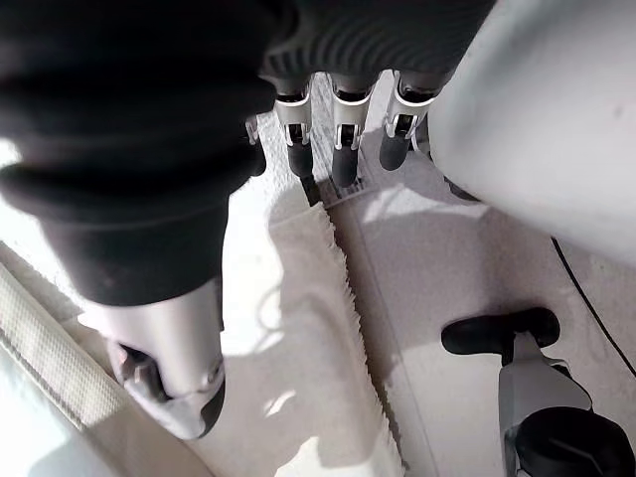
How far away from the viewer does the spot at pixel (257, 216) sit? Give it in millimeters. Digits only. 460
How far is the spot at pixel (201, 239) located from the spot at pixel (301, 319)? Give it in millimeters. Digits only. 416
Range to the spot at pixel (301, 319)? Give it in millimeters. Digits only. 470
Along the viewing direction, how far away is the spot at pixel (135, 450)? Give it in millimeters. Digits only. 336
Depth of the spot at pixel (525, 64) from the viewer? Give it in millimeters. Digits only. 174
I'd like the distance from the camera to the spot at pixel (614, 83). Give it in millimeters. Digits only. 144
